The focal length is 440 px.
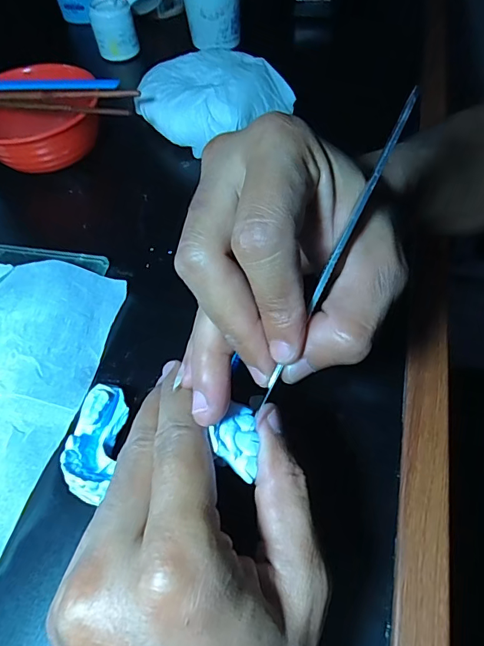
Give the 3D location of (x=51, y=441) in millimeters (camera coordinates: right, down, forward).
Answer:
(-104, 64, 252)

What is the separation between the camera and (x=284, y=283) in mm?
145

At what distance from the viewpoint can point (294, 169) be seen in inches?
5.69

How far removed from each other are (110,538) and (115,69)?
1.685 feet

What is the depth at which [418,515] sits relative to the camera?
0.22m

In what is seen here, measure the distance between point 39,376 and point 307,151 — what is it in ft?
0.66

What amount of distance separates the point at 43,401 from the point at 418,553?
209 millimetres

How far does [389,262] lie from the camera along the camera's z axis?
16.1 centimetres

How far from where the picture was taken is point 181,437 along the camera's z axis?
15.9 centimetres

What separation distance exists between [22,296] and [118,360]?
0.07 m

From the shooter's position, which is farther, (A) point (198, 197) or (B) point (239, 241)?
(A) point (198, 197)

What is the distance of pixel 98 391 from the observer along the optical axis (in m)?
0.24

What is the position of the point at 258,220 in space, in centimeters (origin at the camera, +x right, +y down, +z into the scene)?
(0.5, -3.3, 13.7)

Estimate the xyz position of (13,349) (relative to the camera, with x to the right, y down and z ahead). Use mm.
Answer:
(-135, 15, 271)

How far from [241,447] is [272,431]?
13 millimetres

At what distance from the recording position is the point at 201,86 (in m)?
0.37

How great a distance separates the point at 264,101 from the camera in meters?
0.38

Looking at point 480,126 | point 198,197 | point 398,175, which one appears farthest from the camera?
point 480,126

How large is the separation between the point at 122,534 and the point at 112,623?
0.02m

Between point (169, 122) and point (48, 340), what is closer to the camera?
point (48, 340)

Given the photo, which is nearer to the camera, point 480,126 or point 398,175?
point 398,175

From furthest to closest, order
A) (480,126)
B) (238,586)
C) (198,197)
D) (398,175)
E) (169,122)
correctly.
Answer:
(169,122)
(480,126)
(398,175)
(198,197)
(238,586)

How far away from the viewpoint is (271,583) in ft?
0.49
